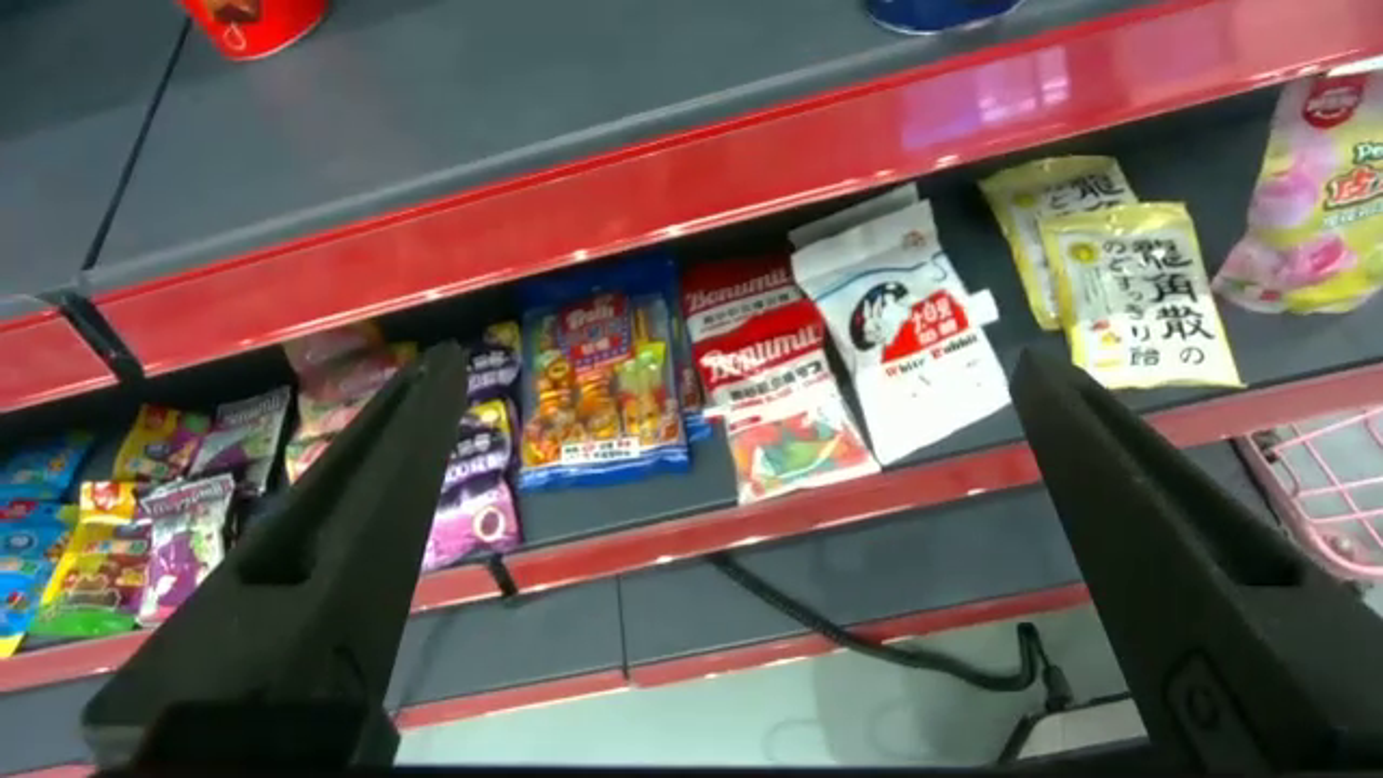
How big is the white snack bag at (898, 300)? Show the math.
Actual size ≈ 20.8 cm
Edges: (864, 225), (958, 429)
Apparent size = √((958 - 864)² + (429 - 225)²) = 225 px
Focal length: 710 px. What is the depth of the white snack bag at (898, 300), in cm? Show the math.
Depth = focal length × actual size / apparent size = 710 × 20.8 / 225 = 65.6 cm
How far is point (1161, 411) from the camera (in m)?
0.60
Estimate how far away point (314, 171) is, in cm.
30.9
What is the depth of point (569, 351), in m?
0.70
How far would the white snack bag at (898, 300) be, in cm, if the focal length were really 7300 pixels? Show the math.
Depth = focal length × actual size / apparent size = 7300 × 20.8 / 225 = 674.8 cm
